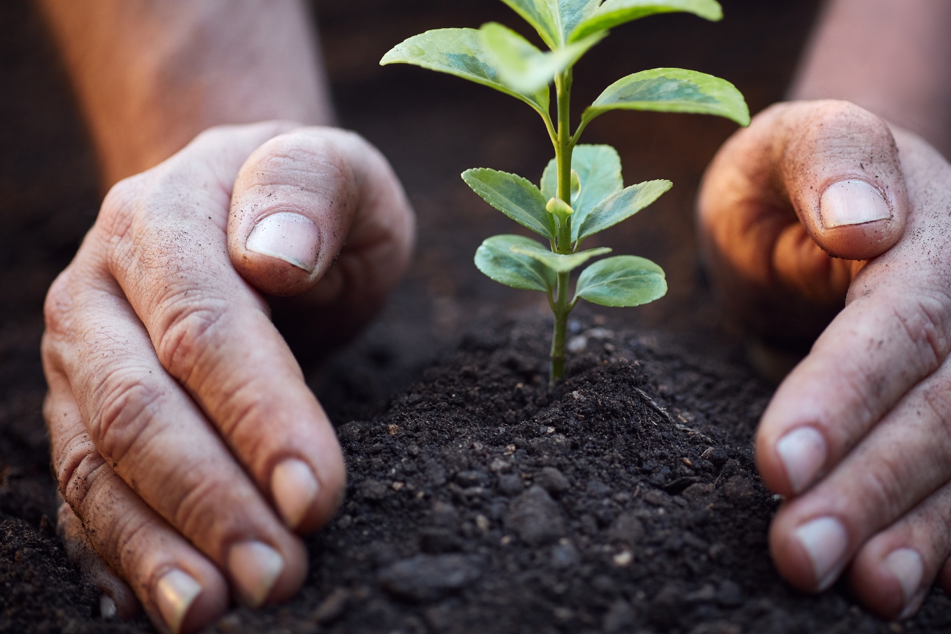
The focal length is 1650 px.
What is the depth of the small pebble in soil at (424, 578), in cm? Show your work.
Opposite edges: (378, 577), (479, 575)
Actual size ≈ 2.0 cm
Apparent size = √((479 − 378)² + (577 − 575)²) = 101 px
Depth = focal length × actual size ÷ apparent size = 1650 × 2.0 ÷ 101 = 32.7 cm
